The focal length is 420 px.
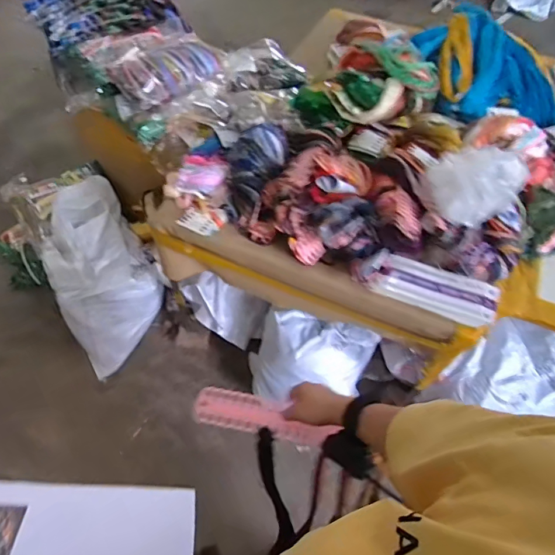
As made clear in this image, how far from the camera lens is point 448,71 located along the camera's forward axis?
123.1 centimetres

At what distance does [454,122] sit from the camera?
4.049ft

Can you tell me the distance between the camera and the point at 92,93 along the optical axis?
1.30m

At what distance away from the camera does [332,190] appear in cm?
92.9

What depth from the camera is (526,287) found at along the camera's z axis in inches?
38.68

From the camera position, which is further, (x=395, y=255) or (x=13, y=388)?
(x=13, y=388)

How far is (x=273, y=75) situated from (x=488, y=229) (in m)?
0.88

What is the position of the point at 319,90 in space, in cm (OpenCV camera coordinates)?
(11.8, -52.0, 116.8)

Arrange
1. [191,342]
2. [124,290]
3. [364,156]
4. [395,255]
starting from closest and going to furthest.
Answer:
1. [395,255]
2. [364,156]
3. [124,290]
4. [191,342]

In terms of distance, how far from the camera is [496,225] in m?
0.87

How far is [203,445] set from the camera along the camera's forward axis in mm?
1397

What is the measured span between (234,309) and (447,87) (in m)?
0.95

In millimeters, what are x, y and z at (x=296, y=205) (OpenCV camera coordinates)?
(45, -171, 996)

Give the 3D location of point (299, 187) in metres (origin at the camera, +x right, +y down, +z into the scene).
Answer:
(0.052, -0.206, 0.963)

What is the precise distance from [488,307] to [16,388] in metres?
1.68

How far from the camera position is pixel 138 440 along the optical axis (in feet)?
4.50

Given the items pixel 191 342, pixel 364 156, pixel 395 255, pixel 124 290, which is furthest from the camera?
pixel 191 342

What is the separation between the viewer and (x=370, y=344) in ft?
4.43

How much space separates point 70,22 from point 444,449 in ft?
5.06

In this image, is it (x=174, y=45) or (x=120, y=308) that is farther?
(x=120, y=308)

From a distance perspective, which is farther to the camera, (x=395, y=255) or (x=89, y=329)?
(x=89, y=329)

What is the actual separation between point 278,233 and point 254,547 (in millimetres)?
803

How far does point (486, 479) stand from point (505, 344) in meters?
1.02
